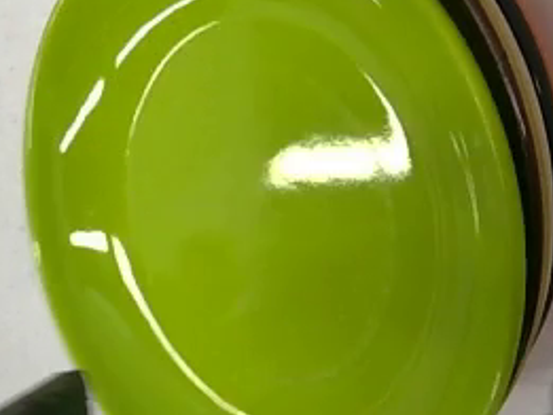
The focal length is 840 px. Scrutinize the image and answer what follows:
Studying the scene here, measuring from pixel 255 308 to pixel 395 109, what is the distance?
0.062 meters

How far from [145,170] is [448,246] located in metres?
0.083

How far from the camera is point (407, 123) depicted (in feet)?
0.506

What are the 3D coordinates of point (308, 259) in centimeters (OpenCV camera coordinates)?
(0.7, 1.1, 18.1)

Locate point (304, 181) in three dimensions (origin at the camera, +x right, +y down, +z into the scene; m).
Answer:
(0.006, -0.005, 0.176)

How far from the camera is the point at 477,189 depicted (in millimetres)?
146

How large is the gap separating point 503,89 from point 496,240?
1.03 inches

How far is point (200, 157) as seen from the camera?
194 millimetres

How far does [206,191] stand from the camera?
19.5 centimetres

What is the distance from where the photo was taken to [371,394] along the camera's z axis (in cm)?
17.6

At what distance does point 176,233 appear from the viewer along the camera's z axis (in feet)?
0.670

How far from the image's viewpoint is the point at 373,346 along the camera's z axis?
17.3 centimetres

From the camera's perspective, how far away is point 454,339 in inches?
6.22

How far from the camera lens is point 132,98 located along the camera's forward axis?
0.200 meters

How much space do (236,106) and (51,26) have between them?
50 millimetres

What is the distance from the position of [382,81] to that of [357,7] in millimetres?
14

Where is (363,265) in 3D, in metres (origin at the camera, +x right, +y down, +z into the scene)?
(0.018, 0.012, 0.171)

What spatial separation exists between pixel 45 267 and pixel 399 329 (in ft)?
0.340
